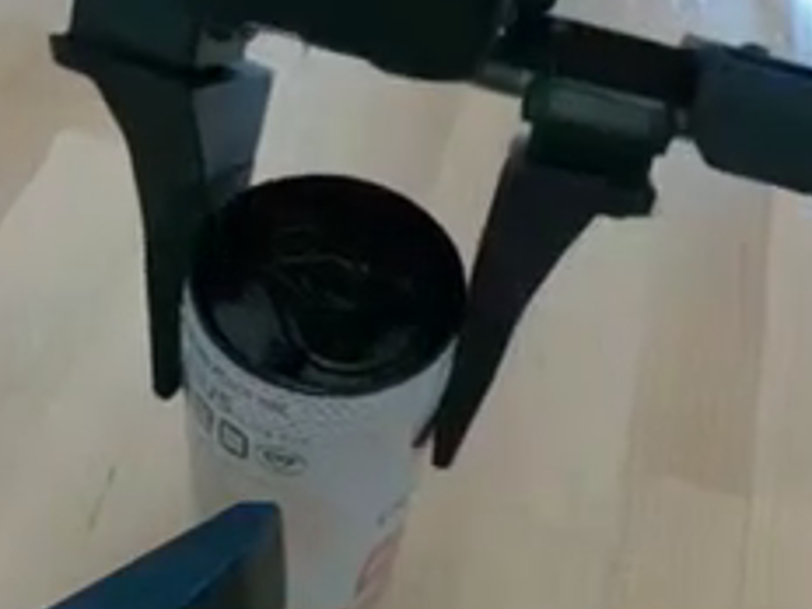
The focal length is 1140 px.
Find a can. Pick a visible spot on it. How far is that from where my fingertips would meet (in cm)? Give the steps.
Where the fingertips would meet: pixel (612, 549), depth ≈ 11.0 cm
Can: pixel (323, 316), depth ≈ 22.3 cm
Ahead = object depth − fingertip depth = 22.3 − 11.0 = 11.3 cm
Right of the fingertips ≈ -4.6 cm
Down from the fingertips ≈ -2.6 cm
Straight-line distance = √(ahead² + right² + down²) = √(11.3² + (-4.6)² + (-2.6)²) = 12.5 cm
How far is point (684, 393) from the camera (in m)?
0.426
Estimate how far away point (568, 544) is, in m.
0.380
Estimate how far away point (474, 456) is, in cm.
39.1
